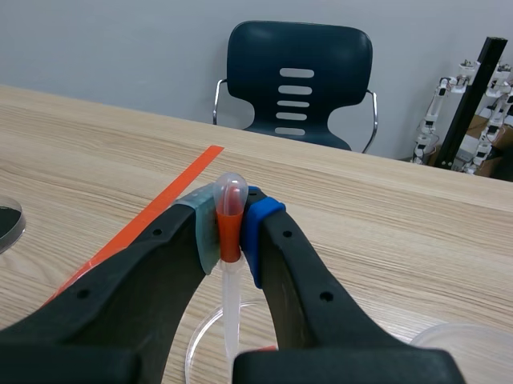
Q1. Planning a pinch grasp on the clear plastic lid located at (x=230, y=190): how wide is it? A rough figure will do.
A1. 0.01 m.

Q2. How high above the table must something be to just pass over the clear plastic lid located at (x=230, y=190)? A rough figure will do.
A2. 0.15 m.

